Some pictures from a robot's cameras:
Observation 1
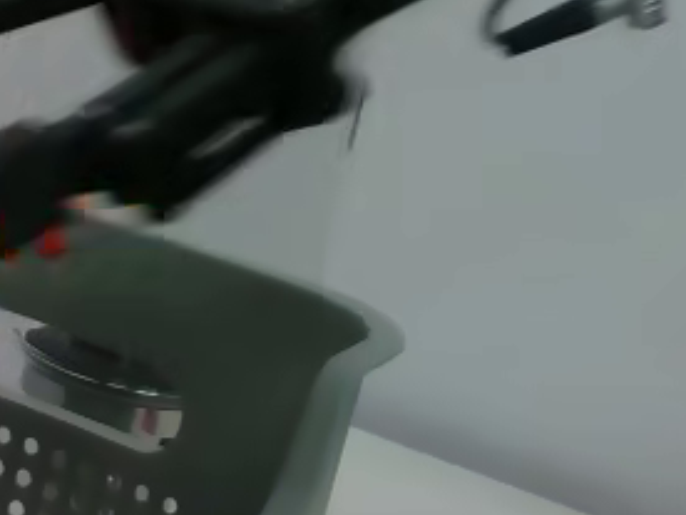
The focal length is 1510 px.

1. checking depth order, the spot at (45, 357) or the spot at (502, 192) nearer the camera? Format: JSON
{"value": "spot at (45, 357)"}
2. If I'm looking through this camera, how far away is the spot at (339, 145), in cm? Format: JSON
{"value_cm": 93.1}
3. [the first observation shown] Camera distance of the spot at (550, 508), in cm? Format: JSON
{"value_cm": 88.3}
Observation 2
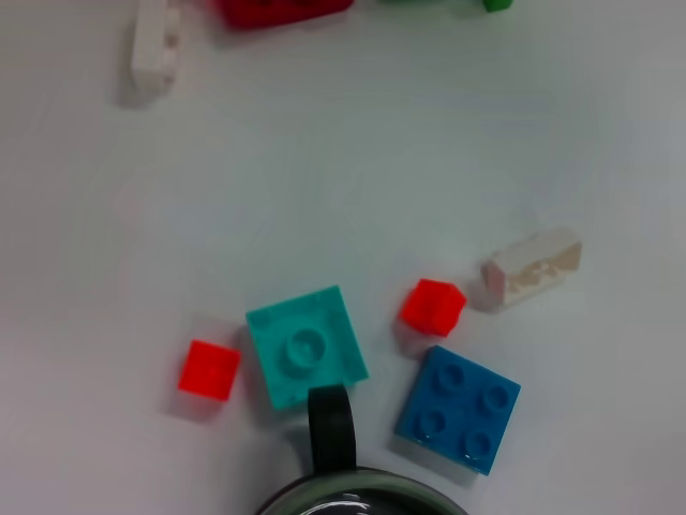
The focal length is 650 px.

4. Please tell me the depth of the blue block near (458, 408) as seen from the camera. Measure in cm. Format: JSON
{"value_cm": 20.8}
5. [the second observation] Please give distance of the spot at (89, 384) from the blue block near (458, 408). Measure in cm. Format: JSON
{"value_cm": 11.5}
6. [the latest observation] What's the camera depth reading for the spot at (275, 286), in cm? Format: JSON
{"value_cm": 21.7}
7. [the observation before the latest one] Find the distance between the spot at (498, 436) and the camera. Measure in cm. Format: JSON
{"value_cm": 93.8}
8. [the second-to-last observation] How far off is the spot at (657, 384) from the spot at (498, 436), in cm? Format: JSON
{"value_cm": 10.2}
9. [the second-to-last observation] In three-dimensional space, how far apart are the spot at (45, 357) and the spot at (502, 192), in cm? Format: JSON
{"value_cm": 41.8}
